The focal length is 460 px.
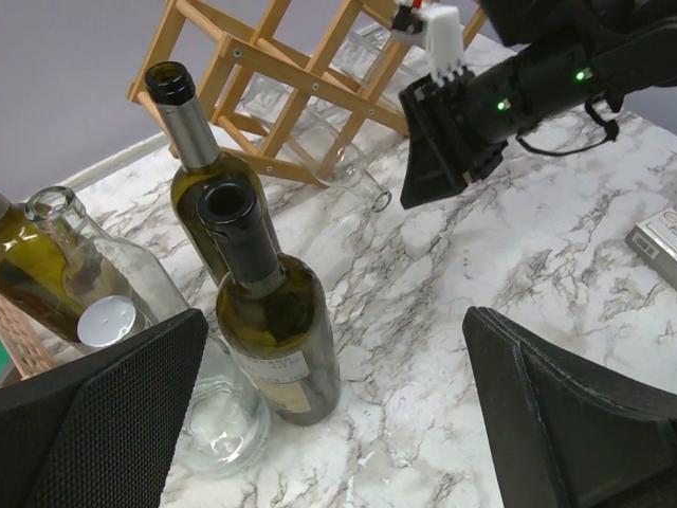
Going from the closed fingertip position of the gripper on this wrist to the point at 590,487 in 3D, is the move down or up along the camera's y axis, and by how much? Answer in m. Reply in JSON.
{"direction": "down", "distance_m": 0.018}

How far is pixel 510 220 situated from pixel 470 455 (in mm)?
288

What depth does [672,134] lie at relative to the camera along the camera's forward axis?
626 mm

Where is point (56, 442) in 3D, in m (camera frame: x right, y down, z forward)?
(-0.046, 0.031, 0.076)

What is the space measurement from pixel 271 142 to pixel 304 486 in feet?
1.162

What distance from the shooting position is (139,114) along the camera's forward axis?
0.686 meters

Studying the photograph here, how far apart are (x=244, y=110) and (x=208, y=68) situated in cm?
22.1

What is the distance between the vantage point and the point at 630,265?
514 mm

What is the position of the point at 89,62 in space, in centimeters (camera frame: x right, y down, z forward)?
(-31.9, -24.5, 59.9)

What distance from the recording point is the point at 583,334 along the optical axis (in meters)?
0.471

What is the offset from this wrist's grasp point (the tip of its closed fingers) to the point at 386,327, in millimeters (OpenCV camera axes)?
(54, 59, 346)

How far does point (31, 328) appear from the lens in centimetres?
52.7

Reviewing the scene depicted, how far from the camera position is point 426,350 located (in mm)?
477

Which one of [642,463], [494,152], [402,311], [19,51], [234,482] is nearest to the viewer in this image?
[642,463]

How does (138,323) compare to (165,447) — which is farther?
(138,323)

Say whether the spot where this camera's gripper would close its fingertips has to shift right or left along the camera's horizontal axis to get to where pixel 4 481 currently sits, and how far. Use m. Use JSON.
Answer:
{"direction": "left", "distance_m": 0.045}

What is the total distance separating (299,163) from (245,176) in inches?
8.27

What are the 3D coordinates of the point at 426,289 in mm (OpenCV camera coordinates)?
(101, 40, 518)

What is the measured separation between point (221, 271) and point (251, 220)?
7.83 inches

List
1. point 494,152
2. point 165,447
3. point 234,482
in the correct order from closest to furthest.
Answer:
point 165,447 → point 494,152 → point 234,482

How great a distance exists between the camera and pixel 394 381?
1.511ft

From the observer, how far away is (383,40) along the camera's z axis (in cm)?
81.1

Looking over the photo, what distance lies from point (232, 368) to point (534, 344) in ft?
0.959

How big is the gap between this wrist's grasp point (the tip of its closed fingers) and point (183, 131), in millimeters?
218

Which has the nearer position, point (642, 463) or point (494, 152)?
point (642, 463)

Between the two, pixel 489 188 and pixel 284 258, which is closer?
pixel 284 258

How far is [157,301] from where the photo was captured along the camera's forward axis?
352 millimetres
